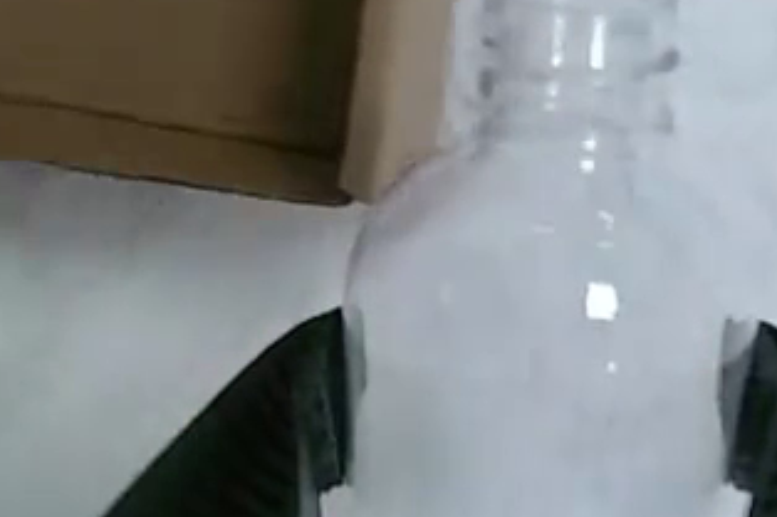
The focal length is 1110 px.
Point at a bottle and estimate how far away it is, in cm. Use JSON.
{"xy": [538, 315], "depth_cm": 12.0}
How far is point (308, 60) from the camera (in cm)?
19.6
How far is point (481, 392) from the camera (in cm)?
12.1
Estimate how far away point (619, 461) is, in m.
0.123
